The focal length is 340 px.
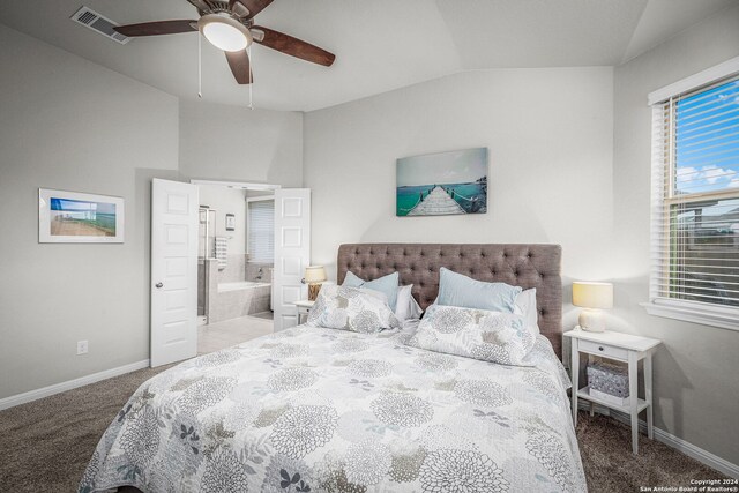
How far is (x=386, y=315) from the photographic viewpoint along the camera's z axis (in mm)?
2676

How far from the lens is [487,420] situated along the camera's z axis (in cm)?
130

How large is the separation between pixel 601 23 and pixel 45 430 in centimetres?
471

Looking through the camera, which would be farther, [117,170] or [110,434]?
[117,170]

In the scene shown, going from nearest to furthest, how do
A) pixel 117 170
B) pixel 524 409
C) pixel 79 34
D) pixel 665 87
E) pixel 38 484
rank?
pixel 524 409 → pixel 38 484 → pixel 665 87 → pixel 79 34 → pixel 117 170

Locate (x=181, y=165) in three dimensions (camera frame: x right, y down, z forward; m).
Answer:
(-2.19, -0.94, 3.96)

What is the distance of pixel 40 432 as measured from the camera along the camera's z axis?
237cm

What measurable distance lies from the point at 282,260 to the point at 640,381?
366 cm

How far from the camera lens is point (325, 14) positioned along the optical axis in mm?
2396

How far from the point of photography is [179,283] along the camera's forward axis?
12.6ft

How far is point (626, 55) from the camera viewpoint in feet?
8.26

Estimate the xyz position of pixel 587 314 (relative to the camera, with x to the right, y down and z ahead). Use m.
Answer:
(1.64, 0.51, 2.56)

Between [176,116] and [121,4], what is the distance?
1625mm

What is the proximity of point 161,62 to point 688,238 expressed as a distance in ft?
14.8

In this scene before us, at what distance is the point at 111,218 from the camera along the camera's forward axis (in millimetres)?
3348

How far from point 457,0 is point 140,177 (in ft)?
11.2

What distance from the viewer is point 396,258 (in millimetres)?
3465

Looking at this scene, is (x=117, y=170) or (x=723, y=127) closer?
(x=723, y=127)

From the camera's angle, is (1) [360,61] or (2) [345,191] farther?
(2) [345,191]

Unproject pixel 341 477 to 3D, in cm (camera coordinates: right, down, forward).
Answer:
(-9, 74, 108)

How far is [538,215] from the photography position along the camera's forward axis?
114 inches

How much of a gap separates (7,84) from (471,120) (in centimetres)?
389

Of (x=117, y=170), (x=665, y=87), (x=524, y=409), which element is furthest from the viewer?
(x=117, y=170)
